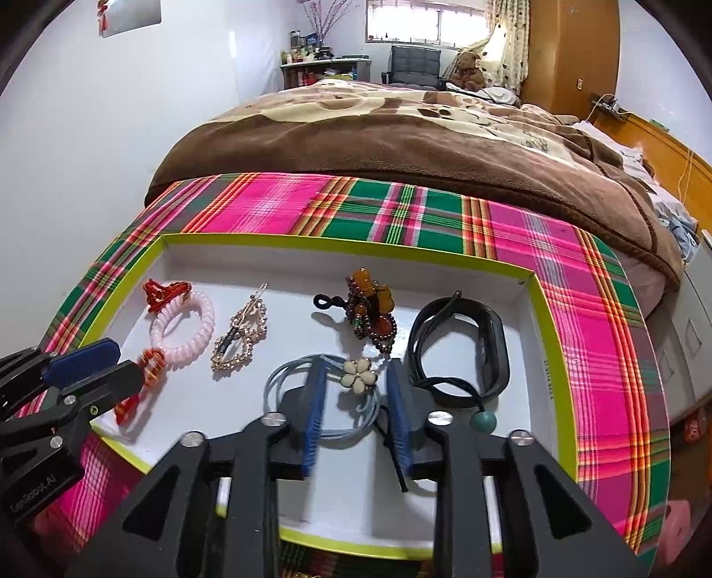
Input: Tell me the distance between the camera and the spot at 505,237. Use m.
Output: 0.218
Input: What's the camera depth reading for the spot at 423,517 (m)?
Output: 0.091
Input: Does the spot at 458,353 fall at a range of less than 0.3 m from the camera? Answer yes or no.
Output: yes
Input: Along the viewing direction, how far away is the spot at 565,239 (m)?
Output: 0.220
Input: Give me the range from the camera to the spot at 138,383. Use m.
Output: 0.108
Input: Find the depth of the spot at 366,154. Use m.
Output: 0.534
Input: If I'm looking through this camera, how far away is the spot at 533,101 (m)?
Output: 1.424
